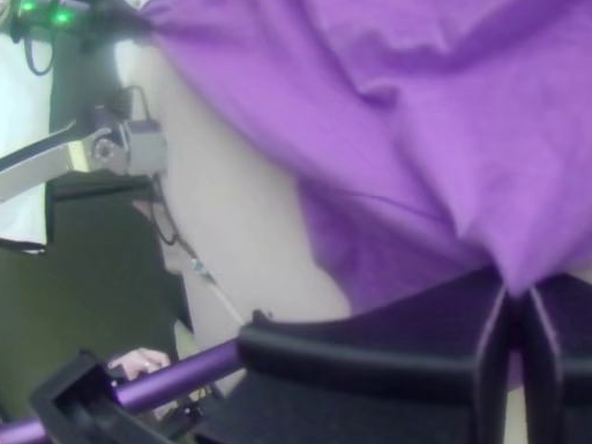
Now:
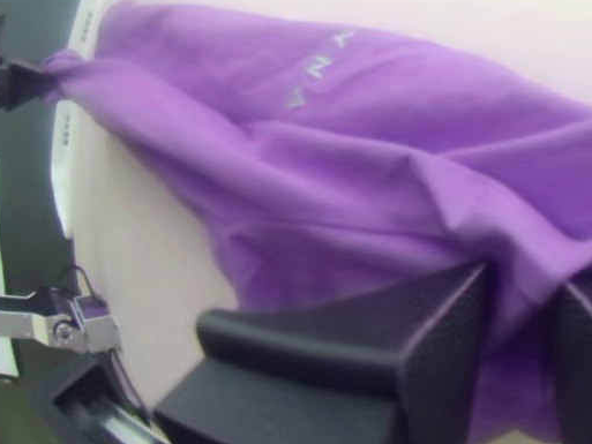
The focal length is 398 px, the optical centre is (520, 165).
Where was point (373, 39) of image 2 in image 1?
out of view
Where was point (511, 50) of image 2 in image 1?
out of view
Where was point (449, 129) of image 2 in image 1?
out of view
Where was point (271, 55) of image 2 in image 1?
out of view
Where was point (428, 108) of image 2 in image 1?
out of view
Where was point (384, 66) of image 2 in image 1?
out of view
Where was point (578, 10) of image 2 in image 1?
out of view
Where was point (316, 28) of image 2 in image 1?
out of view
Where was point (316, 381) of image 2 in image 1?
on the gripper
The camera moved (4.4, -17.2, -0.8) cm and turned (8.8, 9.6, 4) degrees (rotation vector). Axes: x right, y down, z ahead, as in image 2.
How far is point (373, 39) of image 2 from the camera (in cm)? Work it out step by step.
In image 1: out of view, so can't triangulate
Estimated depth ≈ 14.6 cm
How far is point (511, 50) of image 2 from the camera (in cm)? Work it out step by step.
In image 1: out of view, so can't triangulate
Estimated depth ≈ 17.0 cm
